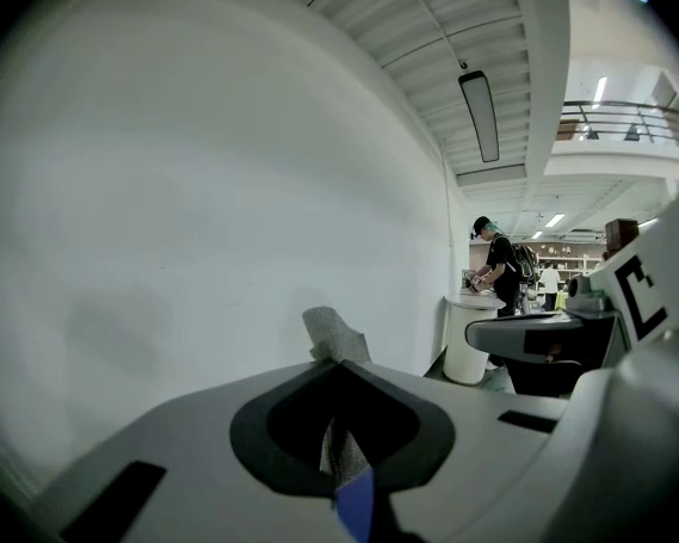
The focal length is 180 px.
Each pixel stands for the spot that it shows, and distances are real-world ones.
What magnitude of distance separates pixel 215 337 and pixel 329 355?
40.4 centimetres

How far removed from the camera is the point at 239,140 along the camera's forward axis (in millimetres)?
386

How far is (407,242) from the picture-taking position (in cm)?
107.0

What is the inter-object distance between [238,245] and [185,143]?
290 millimetres

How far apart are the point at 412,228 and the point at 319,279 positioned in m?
0.826

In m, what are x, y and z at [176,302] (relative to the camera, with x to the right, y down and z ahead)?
(-0.356, 0.069, 0.308)

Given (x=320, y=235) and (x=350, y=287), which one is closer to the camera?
(x=320, y=235)

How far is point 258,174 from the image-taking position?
0.436 meters

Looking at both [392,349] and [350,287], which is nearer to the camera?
[350,287]

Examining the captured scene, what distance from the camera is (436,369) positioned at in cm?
163.7

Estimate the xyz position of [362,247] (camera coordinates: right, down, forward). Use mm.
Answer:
(96, -101, 751)

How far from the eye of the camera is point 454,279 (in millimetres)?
2148

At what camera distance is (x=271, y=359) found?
470 millimetres

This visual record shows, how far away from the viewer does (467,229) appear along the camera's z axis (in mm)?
3263

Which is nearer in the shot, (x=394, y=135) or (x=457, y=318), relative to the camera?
(x=394, y=135)

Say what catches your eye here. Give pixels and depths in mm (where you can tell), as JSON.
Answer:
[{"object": "person", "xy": [500, 266]}, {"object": "cloth", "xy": [335, 335], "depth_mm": 113}]

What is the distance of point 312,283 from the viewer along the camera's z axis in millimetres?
573

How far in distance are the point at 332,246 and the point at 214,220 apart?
38.2 cm
